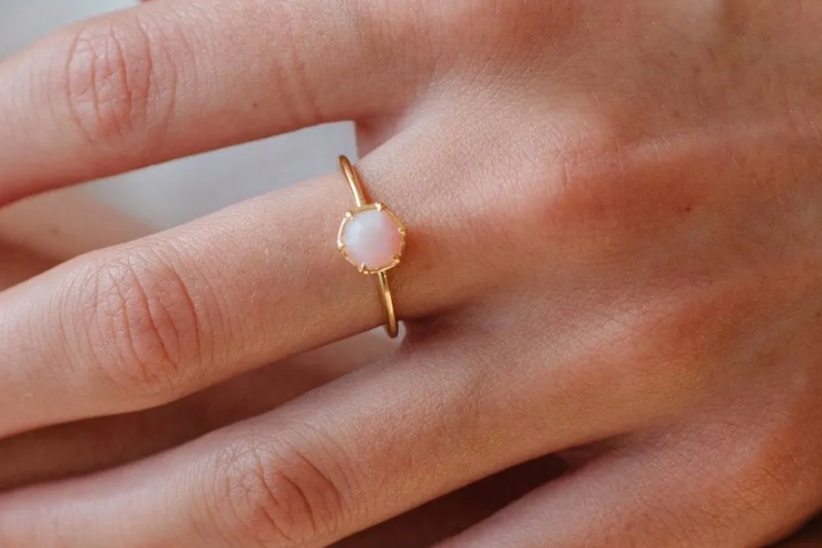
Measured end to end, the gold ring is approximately 0.7in.
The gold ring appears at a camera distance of 10.3in.
